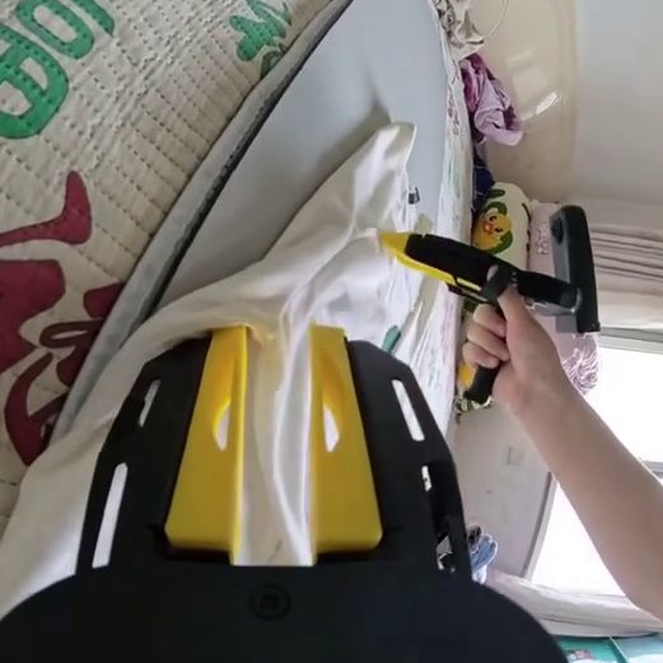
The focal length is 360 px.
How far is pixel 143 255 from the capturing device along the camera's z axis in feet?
0.46

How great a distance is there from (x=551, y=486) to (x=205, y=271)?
193.0 centimetres

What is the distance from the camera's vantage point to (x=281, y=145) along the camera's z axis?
20.2cm

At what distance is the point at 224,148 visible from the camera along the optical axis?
172 mm

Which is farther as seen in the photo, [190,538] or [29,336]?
[29,336]

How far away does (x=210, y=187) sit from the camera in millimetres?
163

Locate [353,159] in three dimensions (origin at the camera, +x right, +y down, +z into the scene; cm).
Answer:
(2.1, -14.3, 28.1)

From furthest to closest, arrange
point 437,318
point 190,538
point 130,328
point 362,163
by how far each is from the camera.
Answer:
point 437,318 → point 362,163 → point 130,328 → point 190,538

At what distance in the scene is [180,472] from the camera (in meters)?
0.07

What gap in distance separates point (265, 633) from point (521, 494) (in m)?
1.91

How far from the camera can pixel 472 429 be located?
1.75m

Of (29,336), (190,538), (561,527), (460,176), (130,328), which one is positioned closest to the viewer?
(190,538)

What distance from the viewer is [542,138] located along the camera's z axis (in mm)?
1731

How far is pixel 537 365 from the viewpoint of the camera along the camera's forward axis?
0.27 meters

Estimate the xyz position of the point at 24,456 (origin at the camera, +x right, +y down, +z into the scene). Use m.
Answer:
(-0.112, 0.049, 0.097)

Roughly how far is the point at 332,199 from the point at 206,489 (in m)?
0.22

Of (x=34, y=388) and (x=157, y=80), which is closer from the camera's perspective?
(x=34, y=388)

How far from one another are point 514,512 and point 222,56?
6.353ft

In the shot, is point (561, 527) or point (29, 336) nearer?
point (29, 336)

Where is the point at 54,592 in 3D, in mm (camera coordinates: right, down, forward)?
(-44, 45, 38)

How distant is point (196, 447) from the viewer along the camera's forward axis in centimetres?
7.5

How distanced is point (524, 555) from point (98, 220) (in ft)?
6.43

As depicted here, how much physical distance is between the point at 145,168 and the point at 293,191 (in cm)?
10.2
